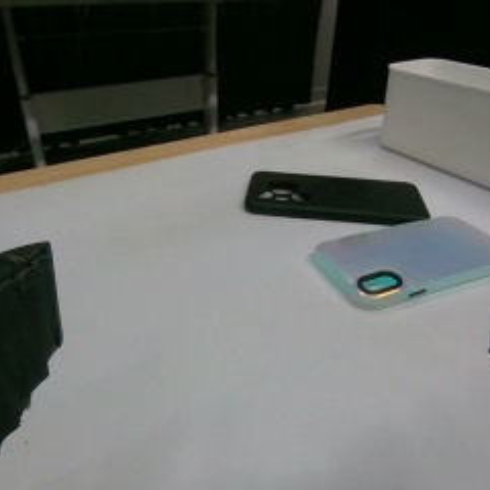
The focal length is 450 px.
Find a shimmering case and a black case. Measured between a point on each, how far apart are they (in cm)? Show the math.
Shimmering case: at (393, 264), depth: about 32.7 cm
Black case: at (284, 194), depth: about 41.3 cm
Offset across the image: about 9.3 cm
Depth offset = 41.3 - 32.7 = 8.6 cm
Distance = sqrt(offset across the image^2 + depth offset^2) = sqrt(9.3^2 + 8.6^2) = 12.7 cm
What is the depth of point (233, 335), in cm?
27.2
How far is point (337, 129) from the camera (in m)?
0.604
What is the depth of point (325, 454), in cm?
20.7
